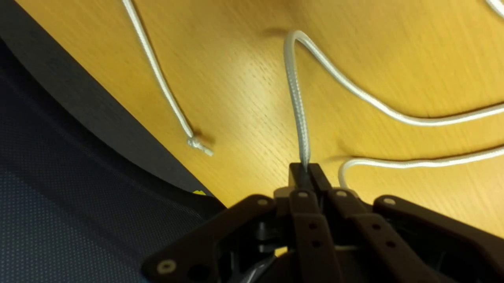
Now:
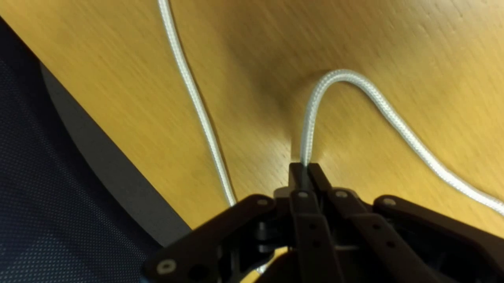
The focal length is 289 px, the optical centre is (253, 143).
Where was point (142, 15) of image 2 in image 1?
out of view
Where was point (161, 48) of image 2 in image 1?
out of view
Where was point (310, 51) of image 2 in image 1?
out of view
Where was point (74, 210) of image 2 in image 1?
[19, 112]
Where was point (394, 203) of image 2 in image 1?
on the gripper
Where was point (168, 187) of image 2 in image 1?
[104, 74]
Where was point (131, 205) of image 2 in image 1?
[79, 111]
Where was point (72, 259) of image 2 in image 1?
[25, 155]
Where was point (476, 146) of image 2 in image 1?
[357, 25]
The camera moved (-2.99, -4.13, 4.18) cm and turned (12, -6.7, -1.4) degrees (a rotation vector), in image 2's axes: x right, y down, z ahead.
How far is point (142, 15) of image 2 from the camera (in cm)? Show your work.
In image 1: out of view, so can't triangulate
Depth by eye ≈ 17.3 cm
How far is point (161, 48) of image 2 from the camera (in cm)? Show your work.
In image 1: out of view, so can't triangulate
Depth by eye ≈ 17.9 cm
